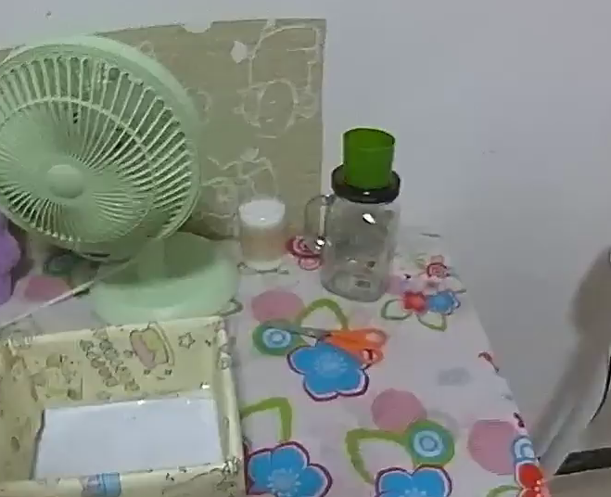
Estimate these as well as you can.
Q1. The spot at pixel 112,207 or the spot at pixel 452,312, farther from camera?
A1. spot at pixel 452,312

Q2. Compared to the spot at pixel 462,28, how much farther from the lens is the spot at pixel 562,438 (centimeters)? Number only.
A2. 27

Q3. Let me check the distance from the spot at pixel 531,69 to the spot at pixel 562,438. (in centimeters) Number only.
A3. 62

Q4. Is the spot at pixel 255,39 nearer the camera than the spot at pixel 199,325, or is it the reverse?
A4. spot at pixel 199,325

